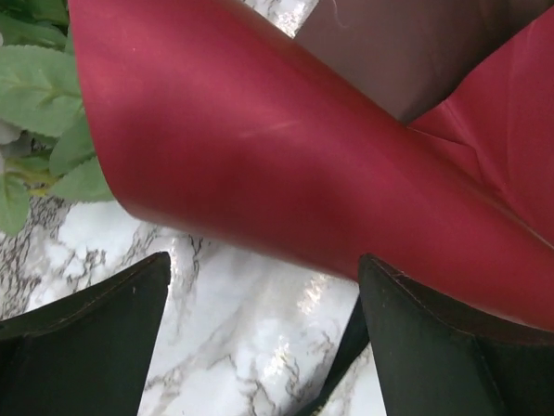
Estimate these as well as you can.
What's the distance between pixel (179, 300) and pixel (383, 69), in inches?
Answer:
roughly 8 inches
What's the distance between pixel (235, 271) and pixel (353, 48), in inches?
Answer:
roughly 6 inches
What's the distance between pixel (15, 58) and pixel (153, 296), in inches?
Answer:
roughly 4 inches
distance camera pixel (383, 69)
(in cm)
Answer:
roughly 23 centimeters
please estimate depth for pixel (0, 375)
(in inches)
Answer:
roughly 2 inches
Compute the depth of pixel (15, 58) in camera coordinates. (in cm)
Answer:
roughly 13 centimeters
